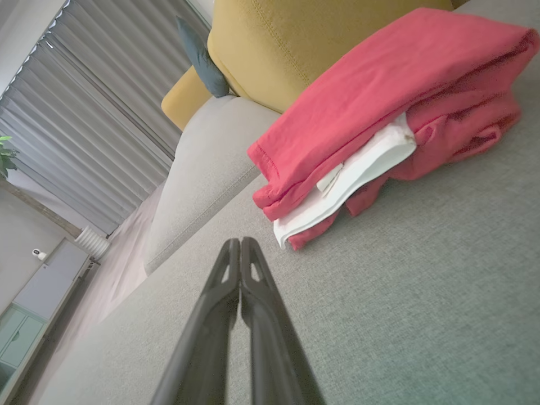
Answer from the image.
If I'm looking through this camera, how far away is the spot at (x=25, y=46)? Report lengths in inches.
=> 112.7 inches
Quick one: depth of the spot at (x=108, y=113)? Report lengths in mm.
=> 3323 millimeters
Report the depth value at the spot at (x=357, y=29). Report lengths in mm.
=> 500 millimeters
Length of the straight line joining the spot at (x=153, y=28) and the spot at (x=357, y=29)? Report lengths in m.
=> 3.463 meters
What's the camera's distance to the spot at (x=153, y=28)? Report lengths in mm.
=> 3140 millimeters
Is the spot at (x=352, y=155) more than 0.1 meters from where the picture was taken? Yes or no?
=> yes
